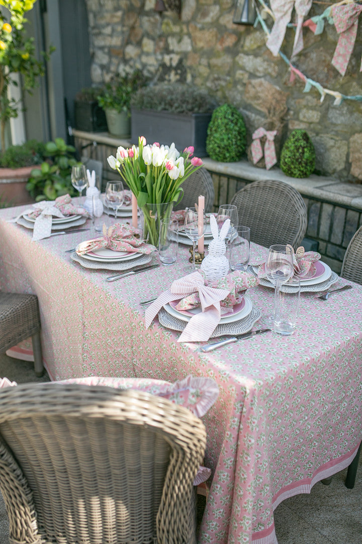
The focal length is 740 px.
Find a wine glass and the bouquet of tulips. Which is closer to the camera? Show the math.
Wine glass: at (279, 270), depth ≈ 230.6 cm
Bouquet of tulips: at (155, 178), depth ≈ 273.6 cm
Compare the depths: 230.6 < 273.6
Closer: wine glass
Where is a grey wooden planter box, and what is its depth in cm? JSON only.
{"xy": [171, 129], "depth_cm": 485.6}
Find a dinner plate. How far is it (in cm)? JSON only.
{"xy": [223, 318], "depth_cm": 226.0}
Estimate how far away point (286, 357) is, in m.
2.123
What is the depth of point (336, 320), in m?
2.316
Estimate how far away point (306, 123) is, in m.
4.248
